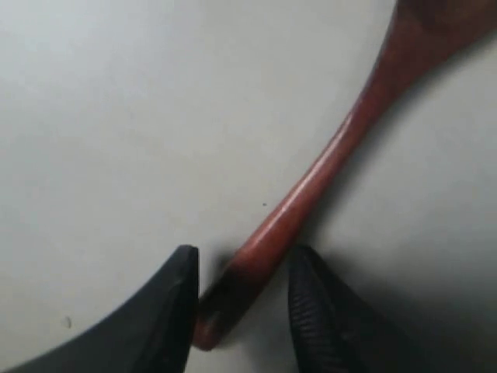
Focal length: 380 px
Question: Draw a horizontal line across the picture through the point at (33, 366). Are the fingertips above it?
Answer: Yes.

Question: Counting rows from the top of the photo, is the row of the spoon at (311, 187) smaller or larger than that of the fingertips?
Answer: Smaller.

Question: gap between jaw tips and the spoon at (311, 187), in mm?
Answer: 34 mm.

